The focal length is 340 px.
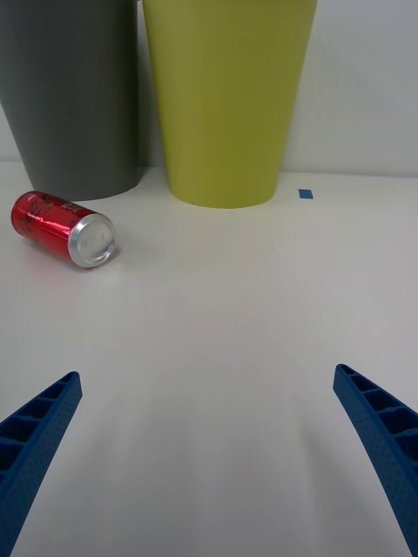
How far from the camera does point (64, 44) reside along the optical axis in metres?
0.345

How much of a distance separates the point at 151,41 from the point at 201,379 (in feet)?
1.209

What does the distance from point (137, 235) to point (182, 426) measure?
243mm

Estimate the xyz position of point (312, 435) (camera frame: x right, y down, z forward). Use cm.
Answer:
(5.9, 8.8, 19.1)

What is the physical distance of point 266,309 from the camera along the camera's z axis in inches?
11.14

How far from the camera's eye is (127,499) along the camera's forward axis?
16.3 centimetres

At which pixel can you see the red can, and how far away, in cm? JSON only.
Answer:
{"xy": [63, 229], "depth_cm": 30.2}

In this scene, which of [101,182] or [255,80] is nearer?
[255,80]

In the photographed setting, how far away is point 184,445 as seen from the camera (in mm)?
186

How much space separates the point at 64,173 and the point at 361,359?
40.5 centimetres

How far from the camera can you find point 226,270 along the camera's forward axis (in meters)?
0.330

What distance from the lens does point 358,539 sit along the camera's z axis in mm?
151

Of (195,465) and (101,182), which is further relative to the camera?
(101,182)

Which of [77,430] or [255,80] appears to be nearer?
[77,430]

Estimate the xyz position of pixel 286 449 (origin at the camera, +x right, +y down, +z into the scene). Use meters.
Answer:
(0.043, 0.093, 0.185)

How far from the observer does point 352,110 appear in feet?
1.725

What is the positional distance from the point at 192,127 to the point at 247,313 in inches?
9.47

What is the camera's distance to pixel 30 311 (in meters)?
0.277
